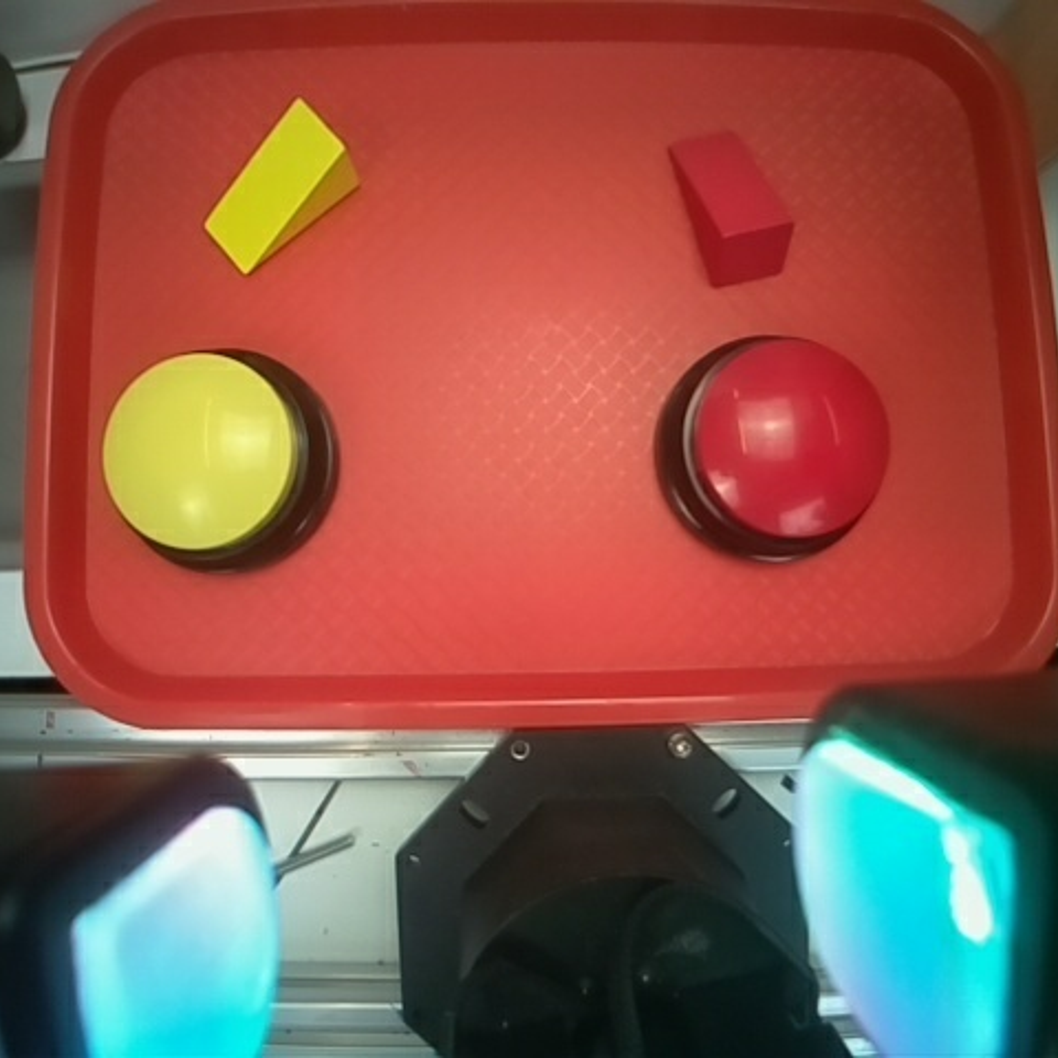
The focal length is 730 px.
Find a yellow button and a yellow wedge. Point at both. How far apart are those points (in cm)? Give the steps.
Yellow button: at (208, 455), depth ≈ 26.0 cm
Yellow wedge: at (278, 186), depth ≈ 28.4 cm
Offset in the image plane ≈ 11.2 cm
Depth offset = 28.4 - 26.0 = 2.4 cm
Straight-line distance = √(offset in the image plane² + depth offset²) = √(11.2² + 2.4²) = 11.5 cm
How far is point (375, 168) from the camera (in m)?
0.302
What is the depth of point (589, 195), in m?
0.302
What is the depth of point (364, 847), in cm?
28.7
